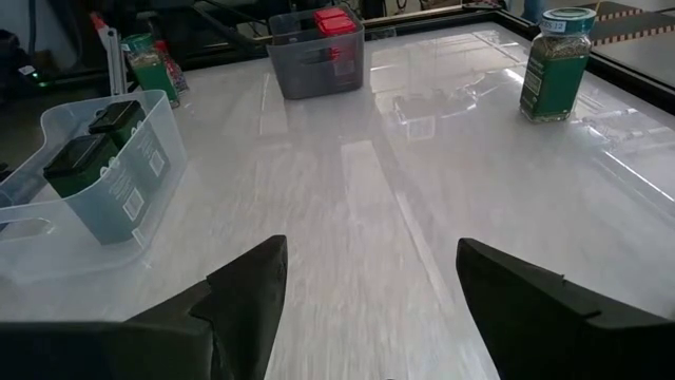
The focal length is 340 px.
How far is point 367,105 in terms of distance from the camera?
1.591ft

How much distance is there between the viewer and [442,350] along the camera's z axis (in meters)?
0.207

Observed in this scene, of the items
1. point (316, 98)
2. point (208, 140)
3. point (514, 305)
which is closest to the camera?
point (514, 305)

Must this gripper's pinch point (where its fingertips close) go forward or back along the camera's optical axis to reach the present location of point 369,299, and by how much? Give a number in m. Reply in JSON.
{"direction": "forward", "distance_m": 0.132}

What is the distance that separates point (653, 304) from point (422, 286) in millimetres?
141

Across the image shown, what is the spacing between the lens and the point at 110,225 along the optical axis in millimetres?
294

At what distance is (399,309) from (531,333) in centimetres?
16.8

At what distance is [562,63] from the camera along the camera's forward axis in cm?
34.9

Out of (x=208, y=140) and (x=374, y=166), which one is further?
(x=208, y=140)

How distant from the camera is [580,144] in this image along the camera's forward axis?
355 millimetres

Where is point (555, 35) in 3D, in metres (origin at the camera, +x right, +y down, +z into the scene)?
(0.214, -0.158, 0.340)

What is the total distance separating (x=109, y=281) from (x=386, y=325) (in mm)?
230

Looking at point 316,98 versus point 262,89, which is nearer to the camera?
point 316,98

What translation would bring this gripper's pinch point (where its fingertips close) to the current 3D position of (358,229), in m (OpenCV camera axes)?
(0.003, 0.013, 0.187)

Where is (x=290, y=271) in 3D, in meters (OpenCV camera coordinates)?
(-0.040, 0.061, 0.268)

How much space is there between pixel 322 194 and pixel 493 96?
288mm

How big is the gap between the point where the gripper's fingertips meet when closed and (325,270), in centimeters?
16.3

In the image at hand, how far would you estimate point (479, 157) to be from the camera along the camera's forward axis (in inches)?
14.02

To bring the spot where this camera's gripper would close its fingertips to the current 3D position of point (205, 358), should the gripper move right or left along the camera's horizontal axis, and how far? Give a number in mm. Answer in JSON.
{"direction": "left", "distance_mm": 33}

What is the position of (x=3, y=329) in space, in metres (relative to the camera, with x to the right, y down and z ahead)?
(-0.035, 0.014, 0.035)

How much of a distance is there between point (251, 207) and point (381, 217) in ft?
0.419

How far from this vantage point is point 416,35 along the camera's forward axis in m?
0.727

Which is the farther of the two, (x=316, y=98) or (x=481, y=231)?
(x=316, y=98)

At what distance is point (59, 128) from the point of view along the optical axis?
0.398 meters

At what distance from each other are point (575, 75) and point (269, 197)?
1.120ft

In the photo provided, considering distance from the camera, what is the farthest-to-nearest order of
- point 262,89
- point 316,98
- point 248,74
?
point 248,74
point 262,89
point 316,98

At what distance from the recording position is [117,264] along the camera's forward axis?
29.6 cm
